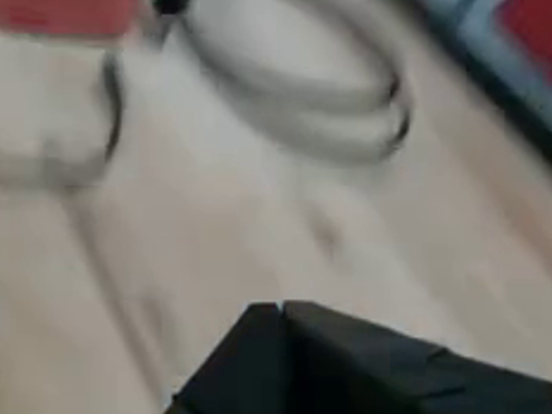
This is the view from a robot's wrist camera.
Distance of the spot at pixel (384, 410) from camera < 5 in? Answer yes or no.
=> Yes
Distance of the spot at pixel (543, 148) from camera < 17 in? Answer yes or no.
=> No
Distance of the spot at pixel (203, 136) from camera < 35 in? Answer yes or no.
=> Yes
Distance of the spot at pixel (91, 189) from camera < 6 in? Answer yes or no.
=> No
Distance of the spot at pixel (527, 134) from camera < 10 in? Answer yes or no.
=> No
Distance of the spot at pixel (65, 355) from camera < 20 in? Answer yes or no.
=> Yes
